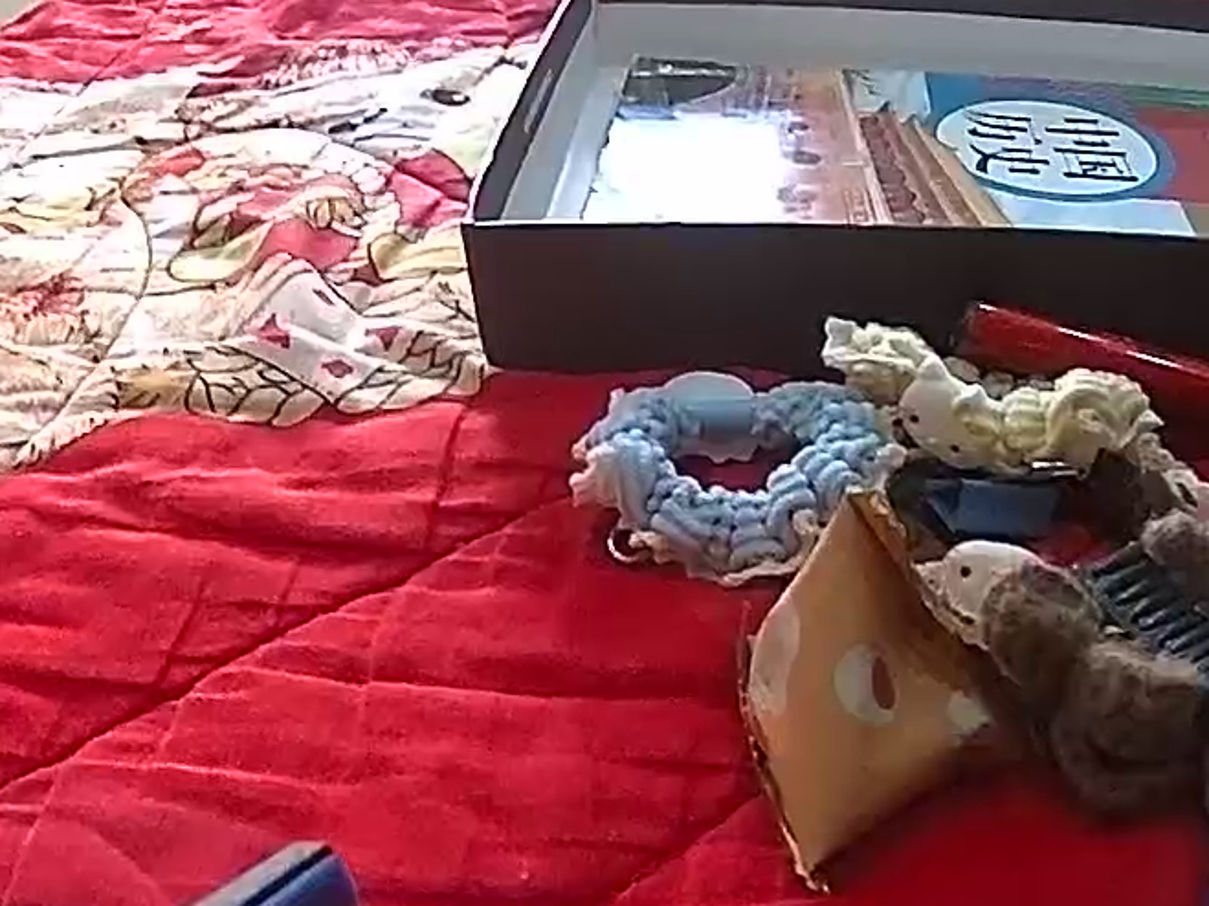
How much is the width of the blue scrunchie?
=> Close to 0.057 m.
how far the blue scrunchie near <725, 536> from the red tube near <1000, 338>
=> About 0.082 m, straight-line.
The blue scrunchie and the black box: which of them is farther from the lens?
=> The black box is more distant.
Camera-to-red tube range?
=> Roughly 0.300 m from the viewpoint.
